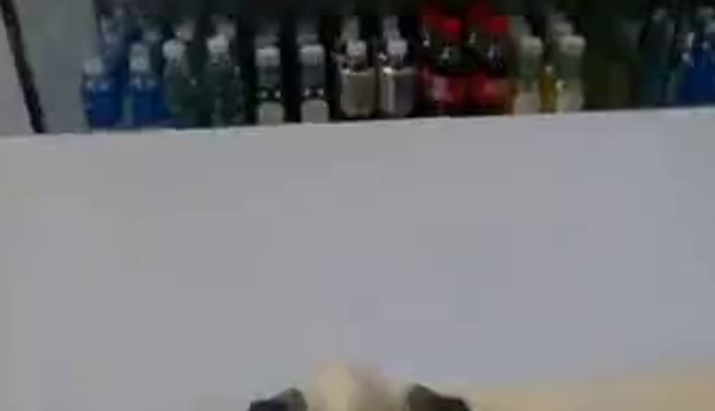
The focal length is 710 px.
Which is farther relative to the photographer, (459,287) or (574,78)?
(574,78)

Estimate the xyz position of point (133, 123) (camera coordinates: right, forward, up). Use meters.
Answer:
(-0.381, 1.188, 0.139)

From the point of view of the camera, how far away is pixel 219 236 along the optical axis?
289 mm

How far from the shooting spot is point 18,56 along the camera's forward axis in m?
1.049

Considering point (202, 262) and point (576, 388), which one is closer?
point (576, 388)

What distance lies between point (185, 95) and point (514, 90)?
56.0 cm

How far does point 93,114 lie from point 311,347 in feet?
3.473

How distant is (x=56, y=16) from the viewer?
3.635 feet

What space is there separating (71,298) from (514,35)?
105.3 cm

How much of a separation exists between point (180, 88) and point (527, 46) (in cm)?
57.9

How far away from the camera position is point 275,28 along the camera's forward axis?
1161 millimetres

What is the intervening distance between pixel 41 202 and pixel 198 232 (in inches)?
3.16

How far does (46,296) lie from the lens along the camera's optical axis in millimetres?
257

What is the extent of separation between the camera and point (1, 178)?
0.329m

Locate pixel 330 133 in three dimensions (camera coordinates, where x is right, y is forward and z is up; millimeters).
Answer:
(-14, 362, 36)

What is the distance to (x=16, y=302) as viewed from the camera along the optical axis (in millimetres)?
254

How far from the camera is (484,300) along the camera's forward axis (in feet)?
0.835

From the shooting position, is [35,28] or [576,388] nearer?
[576,388]

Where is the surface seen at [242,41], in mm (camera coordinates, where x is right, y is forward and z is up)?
(-192, 1179, 270)

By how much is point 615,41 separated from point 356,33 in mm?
425

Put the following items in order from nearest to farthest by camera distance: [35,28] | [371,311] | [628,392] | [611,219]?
[628,392]
[371,311]
[611,219]
[35,28]

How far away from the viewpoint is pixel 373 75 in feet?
3.899

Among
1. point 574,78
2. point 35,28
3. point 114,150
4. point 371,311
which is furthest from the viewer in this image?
point 574,78
